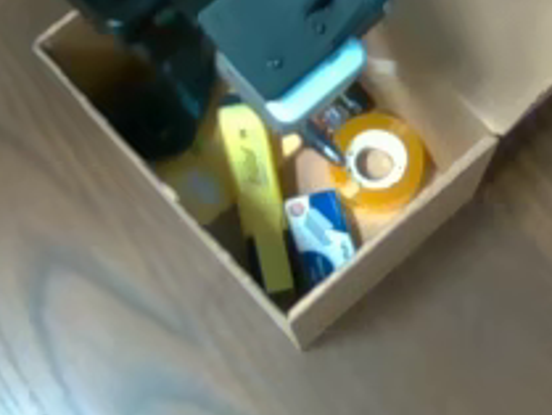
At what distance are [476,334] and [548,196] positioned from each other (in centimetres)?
9.3

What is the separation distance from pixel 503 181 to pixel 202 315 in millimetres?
192

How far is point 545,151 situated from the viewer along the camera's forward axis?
50.0 centimetres

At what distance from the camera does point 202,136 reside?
0.503 meters

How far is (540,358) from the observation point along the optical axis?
0.467 m

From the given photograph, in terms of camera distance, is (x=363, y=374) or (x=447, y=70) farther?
(x=363, y=374)

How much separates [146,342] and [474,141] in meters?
0.213

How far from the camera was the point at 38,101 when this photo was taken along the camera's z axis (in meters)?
0.538

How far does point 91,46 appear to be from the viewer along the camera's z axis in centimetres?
45.7

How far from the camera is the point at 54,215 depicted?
0.517m

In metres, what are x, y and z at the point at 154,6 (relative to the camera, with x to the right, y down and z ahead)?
(-0.043, -0.073, 0.316)

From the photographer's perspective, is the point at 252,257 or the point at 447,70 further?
the point at 252,257

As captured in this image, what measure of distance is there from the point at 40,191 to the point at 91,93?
0.075m

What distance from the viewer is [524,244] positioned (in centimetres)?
48.6

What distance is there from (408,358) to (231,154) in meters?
0.152

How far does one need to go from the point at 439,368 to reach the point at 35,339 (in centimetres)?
22.7

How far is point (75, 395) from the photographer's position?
485mm

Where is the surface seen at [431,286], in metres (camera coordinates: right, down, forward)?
(0.090, 0.045, 0.484)

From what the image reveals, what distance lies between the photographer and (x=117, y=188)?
20.37 inches

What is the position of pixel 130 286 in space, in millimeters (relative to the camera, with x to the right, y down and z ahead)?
(-81, 45, 500)
